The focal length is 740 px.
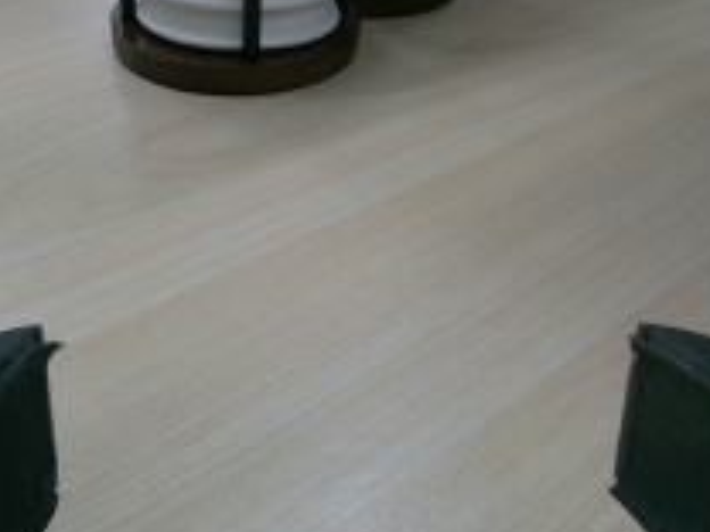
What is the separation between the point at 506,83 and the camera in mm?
320

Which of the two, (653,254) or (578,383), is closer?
(578,383)

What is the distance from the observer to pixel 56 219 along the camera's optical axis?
220mm

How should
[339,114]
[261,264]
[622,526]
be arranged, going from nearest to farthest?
[622,526]
[261,264]
[339,114]

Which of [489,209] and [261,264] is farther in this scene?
[489,209]

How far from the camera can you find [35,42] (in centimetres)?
31.6

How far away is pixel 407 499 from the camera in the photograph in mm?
158

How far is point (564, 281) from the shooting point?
0.222 metres

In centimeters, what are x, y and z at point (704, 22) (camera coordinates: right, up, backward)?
(17.0, 11.9, -38.9)

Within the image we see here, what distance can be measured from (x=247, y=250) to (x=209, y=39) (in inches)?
4.26

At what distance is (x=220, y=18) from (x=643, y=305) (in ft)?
0.586

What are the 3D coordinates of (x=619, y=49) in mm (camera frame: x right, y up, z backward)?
(119, 98, -355)

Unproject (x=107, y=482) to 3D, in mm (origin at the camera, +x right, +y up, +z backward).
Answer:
(-53, -46, -152)

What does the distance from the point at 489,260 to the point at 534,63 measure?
0.147 metres

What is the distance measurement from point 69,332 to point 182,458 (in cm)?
5.1

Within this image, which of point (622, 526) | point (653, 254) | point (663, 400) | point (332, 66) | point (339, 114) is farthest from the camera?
point (332, 66)

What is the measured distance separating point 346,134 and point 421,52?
81 mm

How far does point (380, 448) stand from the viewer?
16.8cm

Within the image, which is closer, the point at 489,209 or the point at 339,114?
the point at 489,209

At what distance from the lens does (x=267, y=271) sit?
212 mm

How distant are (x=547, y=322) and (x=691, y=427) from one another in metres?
0.121

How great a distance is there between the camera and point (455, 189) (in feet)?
0.835

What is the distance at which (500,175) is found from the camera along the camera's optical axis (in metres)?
0.263
